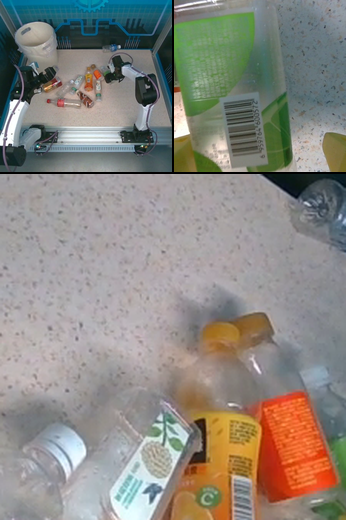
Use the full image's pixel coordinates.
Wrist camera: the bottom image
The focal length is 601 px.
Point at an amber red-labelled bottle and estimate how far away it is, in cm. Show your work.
Position in the image: (295, 442)
Edge pixels: (244, 315), (306, 505)
Apparent size = sqrt((306 - 244)^2 + (505 - 315)^2) = 200 px
True size: about 15.5 cm
Depth = focal length * true size / apparent size = 601 * 15.5 / 200 = 46.6 cm
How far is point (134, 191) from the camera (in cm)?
51.9
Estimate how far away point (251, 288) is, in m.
0.574
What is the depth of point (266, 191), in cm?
64.6
